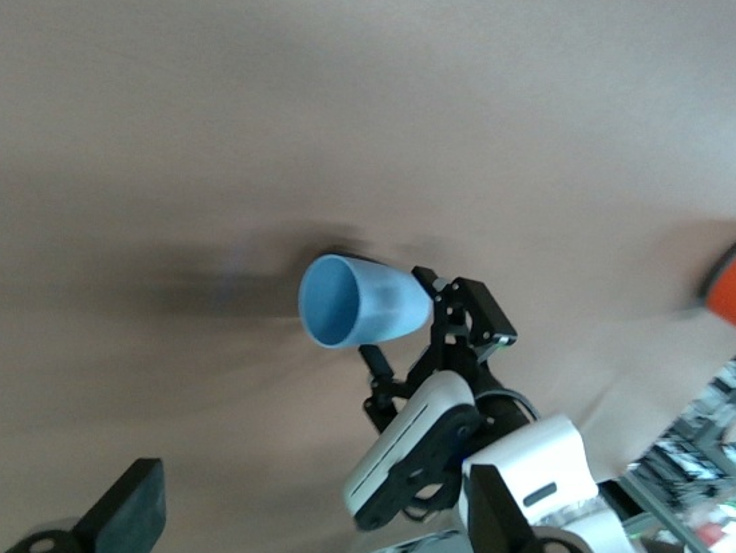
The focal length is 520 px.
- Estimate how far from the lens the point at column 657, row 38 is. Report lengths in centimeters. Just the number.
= 52.0
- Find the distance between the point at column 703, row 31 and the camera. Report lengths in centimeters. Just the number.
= 54.8
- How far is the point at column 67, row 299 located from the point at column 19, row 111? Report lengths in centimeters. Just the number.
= 13.3
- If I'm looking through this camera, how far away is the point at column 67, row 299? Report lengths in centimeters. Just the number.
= 36.0
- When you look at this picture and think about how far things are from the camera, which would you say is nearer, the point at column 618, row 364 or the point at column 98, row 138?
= point at column 98, row 138
